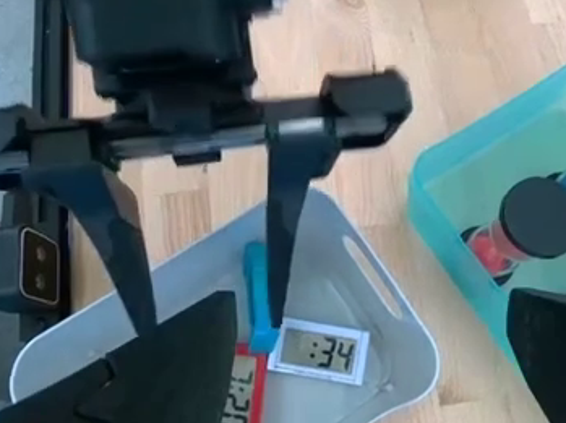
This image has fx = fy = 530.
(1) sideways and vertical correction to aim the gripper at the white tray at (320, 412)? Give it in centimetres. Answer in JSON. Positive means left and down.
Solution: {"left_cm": 2, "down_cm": 18}
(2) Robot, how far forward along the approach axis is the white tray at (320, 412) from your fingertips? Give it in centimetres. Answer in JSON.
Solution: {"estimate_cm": 18}
